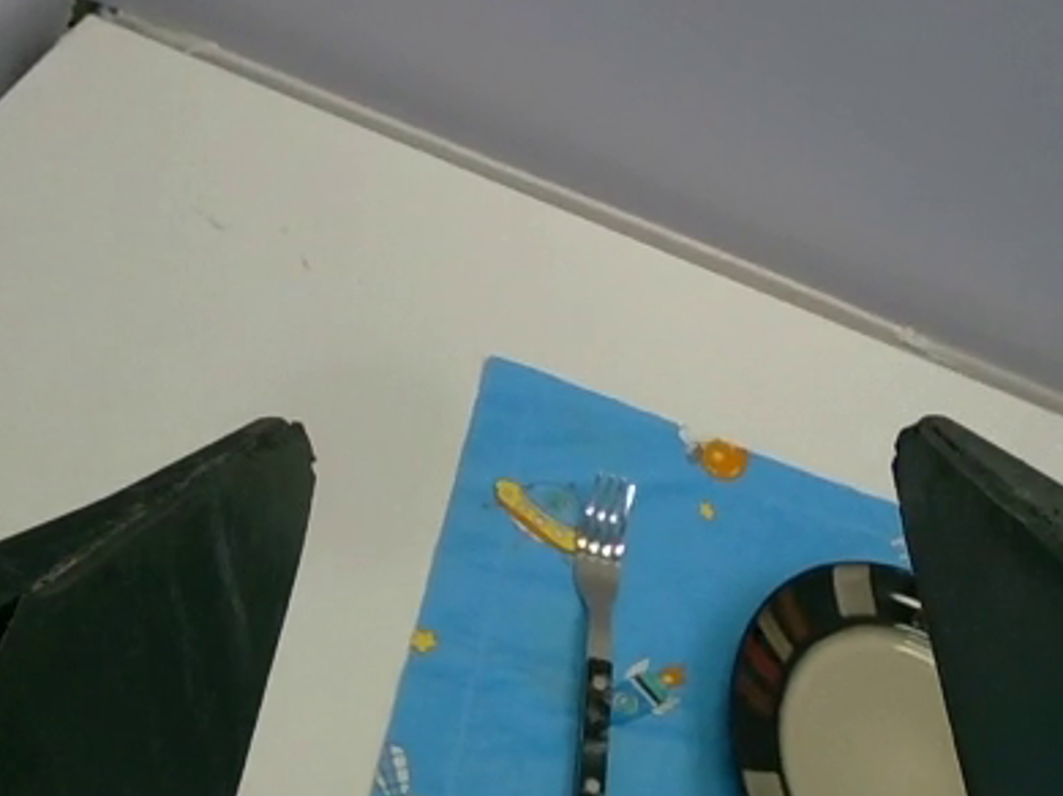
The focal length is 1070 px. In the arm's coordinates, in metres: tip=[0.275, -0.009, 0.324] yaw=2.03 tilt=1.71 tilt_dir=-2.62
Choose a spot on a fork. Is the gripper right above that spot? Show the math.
Fork: at (590, 742)
Going straight down, the gripper lands: below the picture
Error right in the picture ≈ 0.114 m
Error up in the picture ≈ 0.114 m
Picture right, in the arm's axes = (cos(yaw), sin(yaw)) = (cos(2.03), sin(2.03)) = (-0.443, 0.896)
Picture up, in the arm's axes = (-sin(yaw), cos(yaw)) = (-0.896, -0.443)
Move = error right × picture right + error up × picture up = 0.114 × (-0.443, 0.896) + 0.114 × (-0.896, -0.443) = (-0.153, 0.052) m
Target = tip + move = (0.275, -0.009) + (-0.153, 0.052) = (0.122, 0.043) m
Distance to move = √((-0.153)² + 0.052²) = 0.162 m
Lined up (within 0.02 m)? 0.162 ≥ 0.02, so no
